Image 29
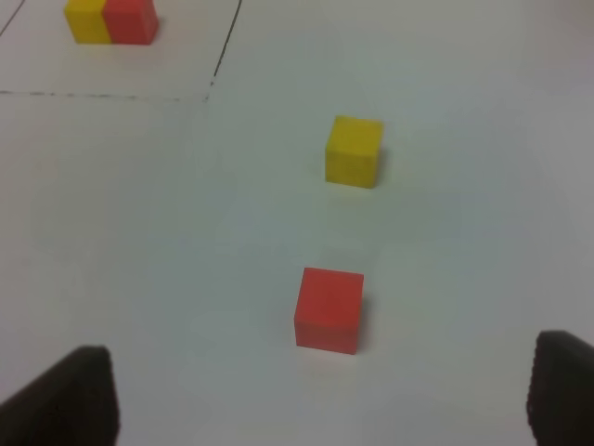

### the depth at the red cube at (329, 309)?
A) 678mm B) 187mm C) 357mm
C) 357mm

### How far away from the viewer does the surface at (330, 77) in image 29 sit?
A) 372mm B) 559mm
B) 559mm

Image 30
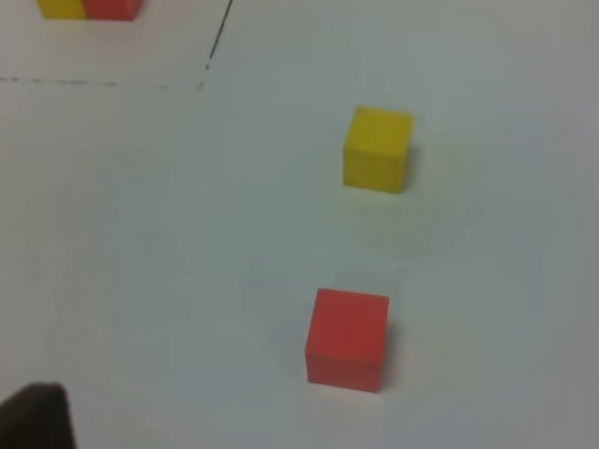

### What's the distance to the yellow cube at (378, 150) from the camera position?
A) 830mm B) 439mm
B) 439mm

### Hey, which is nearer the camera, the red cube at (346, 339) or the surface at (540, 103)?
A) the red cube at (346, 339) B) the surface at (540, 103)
A) the red cube at (346, 339)

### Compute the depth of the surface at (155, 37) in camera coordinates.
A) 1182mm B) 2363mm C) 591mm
C) 591mm

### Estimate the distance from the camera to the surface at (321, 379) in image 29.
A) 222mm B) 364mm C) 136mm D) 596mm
B) 364mm

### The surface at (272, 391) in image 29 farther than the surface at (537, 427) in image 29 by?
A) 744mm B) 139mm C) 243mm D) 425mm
C) 243mm

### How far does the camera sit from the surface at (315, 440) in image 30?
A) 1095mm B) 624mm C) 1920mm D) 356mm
D) 356mm

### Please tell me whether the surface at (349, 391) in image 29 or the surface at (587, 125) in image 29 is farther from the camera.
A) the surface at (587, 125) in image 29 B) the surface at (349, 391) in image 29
A) the surface at (587, 125) in image 29

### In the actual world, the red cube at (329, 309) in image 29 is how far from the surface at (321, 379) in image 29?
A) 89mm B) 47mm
B) 47mm

